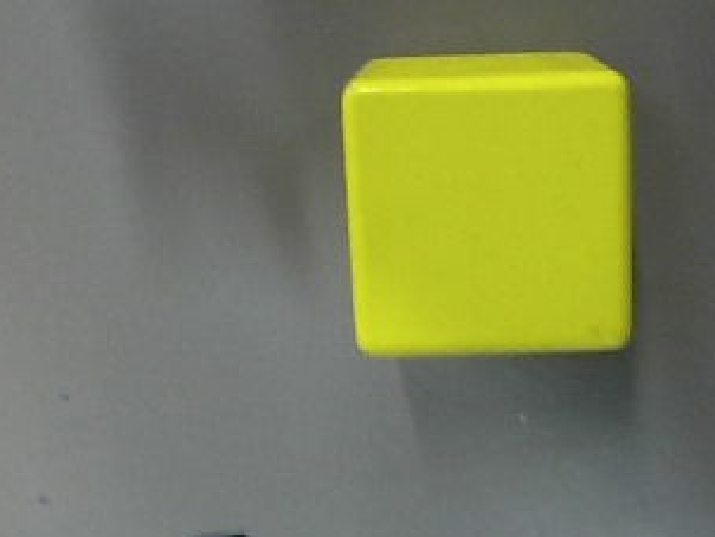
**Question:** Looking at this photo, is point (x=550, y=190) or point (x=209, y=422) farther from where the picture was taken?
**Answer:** point (x=209, y=422)

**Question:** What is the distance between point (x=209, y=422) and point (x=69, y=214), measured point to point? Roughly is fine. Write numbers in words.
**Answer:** fifty-seven millimetres

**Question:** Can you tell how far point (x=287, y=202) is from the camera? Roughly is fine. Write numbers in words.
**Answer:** two hundred forty-seven millimetres

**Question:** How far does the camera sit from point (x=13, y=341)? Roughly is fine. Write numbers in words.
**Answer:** two hundred sixty-two millimetres

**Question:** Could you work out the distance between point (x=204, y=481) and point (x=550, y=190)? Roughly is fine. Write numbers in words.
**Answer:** one hundred twenty-two millimetres

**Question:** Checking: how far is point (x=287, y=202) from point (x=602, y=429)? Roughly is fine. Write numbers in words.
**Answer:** ninety millimetres

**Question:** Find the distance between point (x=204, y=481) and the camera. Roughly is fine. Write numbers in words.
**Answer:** two hundred sixty-nine millimetres

